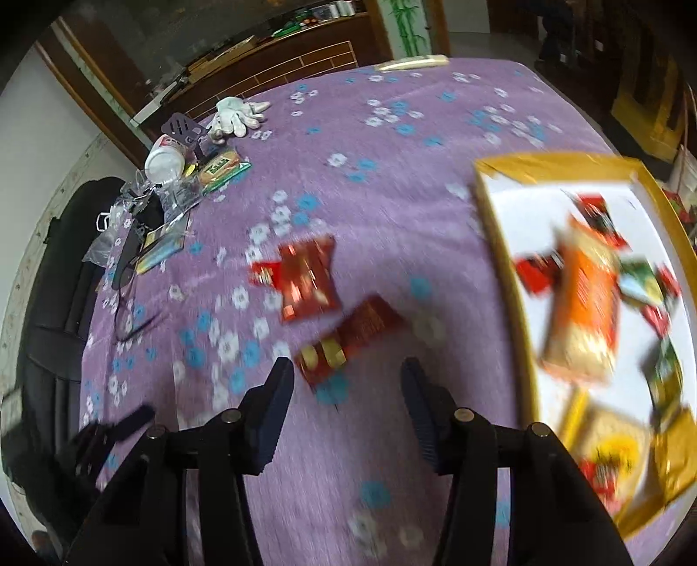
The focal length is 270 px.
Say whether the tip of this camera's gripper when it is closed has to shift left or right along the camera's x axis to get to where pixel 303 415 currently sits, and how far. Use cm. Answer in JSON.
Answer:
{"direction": "left", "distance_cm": 3.5}

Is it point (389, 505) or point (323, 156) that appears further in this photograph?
point (323, 156)

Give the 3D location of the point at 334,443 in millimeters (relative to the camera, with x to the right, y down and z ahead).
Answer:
(-9, 108, 171)

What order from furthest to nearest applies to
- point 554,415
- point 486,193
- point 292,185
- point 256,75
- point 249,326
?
point 256,75
point 292,185
point 249,326
point 486,193
point 554,415

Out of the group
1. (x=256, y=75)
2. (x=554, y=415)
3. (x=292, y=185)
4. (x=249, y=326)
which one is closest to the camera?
(x=554, y=415)

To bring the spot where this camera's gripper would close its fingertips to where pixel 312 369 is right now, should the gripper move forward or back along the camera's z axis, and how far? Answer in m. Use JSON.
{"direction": "forward", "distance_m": 0.063}

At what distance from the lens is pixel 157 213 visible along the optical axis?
34.6 cm

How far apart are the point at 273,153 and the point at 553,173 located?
0.356 m

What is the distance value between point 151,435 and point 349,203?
0.247 m

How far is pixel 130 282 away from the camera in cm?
32.7

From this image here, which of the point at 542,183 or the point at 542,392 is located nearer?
the point at 542,392

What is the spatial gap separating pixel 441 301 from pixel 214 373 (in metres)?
0.207

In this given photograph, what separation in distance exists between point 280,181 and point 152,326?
0.248 metres

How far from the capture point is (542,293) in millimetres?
158

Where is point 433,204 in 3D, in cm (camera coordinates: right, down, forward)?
(7.9, -8.1, 22.9)

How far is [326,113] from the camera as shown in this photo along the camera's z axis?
1.163ft

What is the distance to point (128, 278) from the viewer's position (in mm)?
331

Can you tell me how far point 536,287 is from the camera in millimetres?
160

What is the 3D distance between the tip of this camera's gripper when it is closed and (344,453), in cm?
8.6

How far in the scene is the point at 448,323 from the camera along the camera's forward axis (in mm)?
185

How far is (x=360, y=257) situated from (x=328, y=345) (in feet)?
0.266

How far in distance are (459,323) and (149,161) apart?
1.838 ft

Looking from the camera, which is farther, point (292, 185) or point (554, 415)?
point (292, 185)

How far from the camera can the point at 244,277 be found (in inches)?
9.90

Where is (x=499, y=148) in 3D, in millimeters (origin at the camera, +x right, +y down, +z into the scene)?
(172, -164, 235)

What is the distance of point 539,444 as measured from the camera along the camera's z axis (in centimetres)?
5.2

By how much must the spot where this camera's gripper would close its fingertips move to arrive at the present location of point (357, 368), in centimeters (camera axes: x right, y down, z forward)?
(0.6, 1.9, 6.1)
